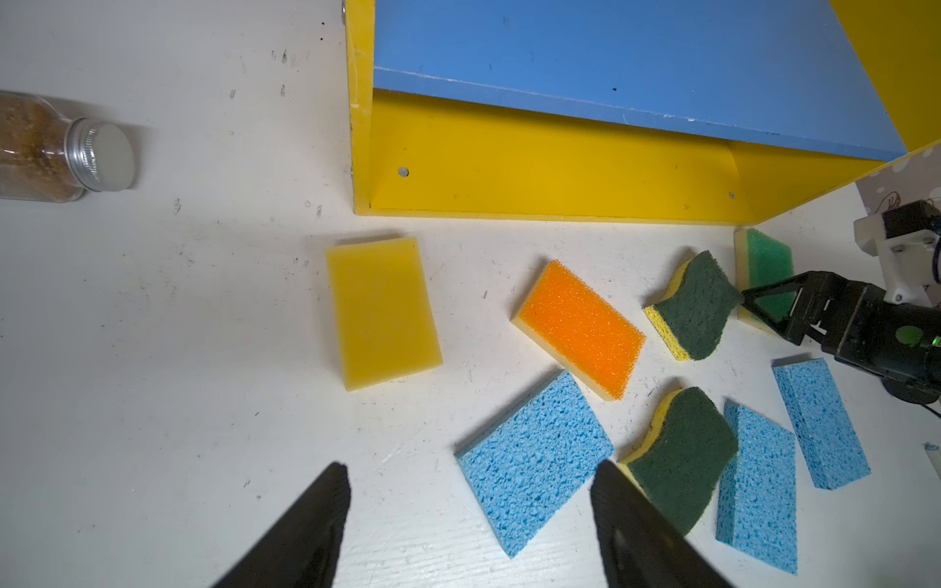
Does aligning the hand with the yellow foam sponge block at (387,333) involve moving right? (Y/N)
N.
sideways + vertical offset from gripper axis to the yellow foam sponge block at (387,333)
5.6 cm left / 4.9 cm down.
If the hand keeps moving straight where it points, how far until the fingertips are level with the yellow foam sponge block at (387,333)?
14.1 cm.
